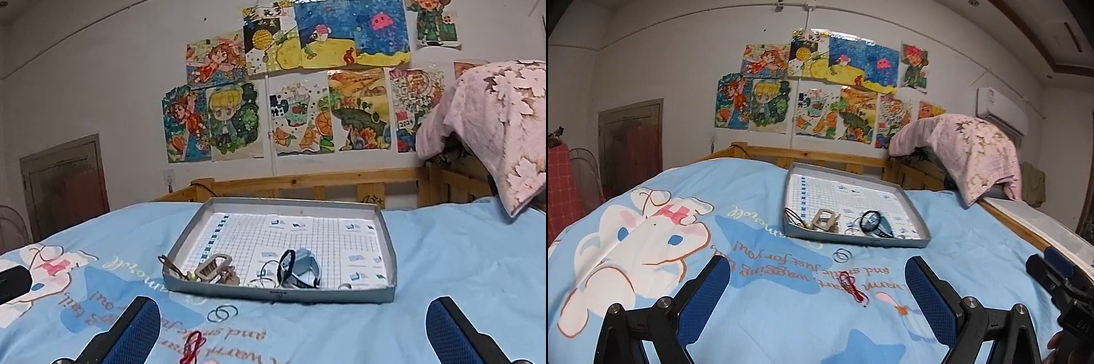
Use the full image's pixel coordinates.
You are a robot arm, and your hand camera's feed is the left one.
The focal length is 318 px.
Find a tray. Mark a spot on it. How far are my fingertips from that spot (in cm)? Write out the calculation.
Where the fingertips would meet: at (293, 297), depth ~ 12.9 cm
Tray: at (282, 294), depth ~ 42.9 cm
Ahead = object depth - fingertip depth = 42.9 - 12.9 = 30.0 cm
Right of the fingertips ~ -1.3 cm
Down from the fingertips ~ 8.0 cm
Total distance = sqrt(ahead**2 + right**2 + down**2) = sqrt(30.0**2 + (-1.3)**2 + 8.0**2) = 31.1 cm
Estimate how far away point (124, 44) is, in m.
1.416
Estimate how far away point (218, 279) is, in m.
0.464
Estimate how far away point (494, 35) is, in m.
1.120
